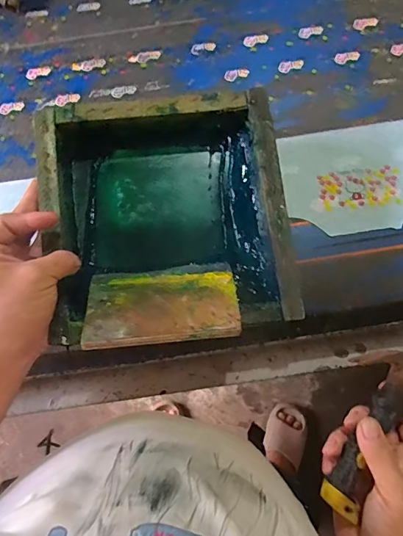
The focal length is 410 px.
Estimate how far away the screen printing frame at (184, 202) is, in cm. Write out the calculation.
Edge pixels: (41, 240), (288, 215)
Real size ≈ 26.1 cm
Size in the image = √((288 - 41)² + (240 - 215)²) = 248 px
Distance from the camera = focal length × real size / size in the image = 410 × 26.1 / 248 = 43.1 cm
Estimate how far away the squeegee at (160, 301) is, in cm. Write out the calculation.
Edge pixels: (85, 314), (238, 299)
Real size ≈ 14.8 cm
Size in the image = √((238 - 85)² + (314 - 299)²) = 154 px
Distance from the camera = focal length × real size / size in the image = 410 × 14.8 / 154 = 39.4 cm
